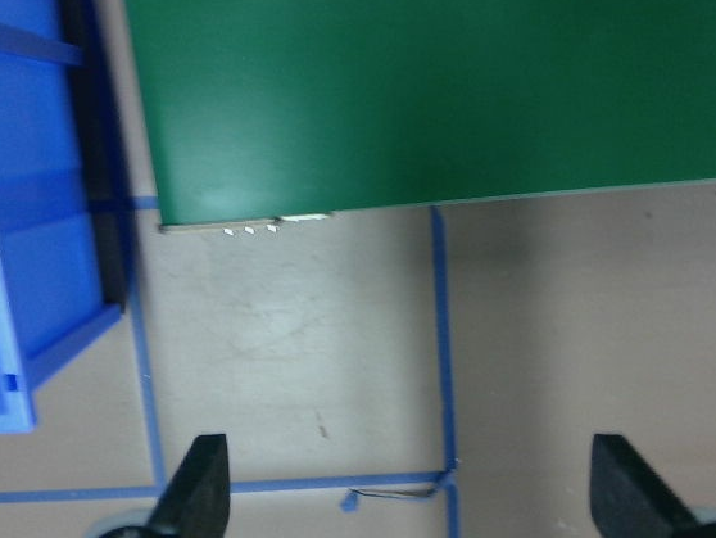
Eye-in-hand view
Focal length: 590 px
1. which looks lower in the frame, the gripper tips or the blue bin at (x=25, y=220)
the gripper tips
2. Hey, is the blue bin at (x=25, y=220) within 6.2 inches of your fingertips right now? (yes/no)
no
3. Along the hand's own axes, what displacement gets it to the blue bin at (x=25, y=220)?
left by 8.8 inches / up by 1.6 inches / forward by 8.0 inches
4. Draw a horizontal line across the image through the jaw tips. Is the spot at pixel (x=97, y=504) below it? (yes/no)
yes
